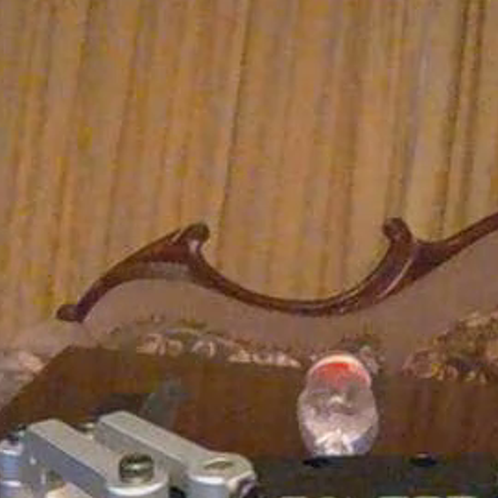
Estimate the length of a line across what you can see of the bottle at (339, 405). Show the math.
Real span ≈ 6.5 cm
Edges: (298, 414), (374, 398)
Apparent span = √((374 - 298)² + (414 - 398)²) = 78 px
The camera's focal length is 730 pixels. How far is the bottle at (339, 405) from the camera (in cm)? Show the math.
Distance from the camera = focal length × real span / apparent span = 730 × 6.5 / 78 = 60.8 cm
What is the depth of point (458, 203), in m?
2.63
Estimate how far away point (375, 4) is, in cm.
255.4
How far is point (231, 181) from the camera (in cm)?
253.2
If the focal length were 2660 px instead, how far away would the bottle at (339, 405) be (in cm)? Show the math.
Distance from the camera = focal length × real span / apparent span = 2660 × 6.5 / 78 = 221.7 cm
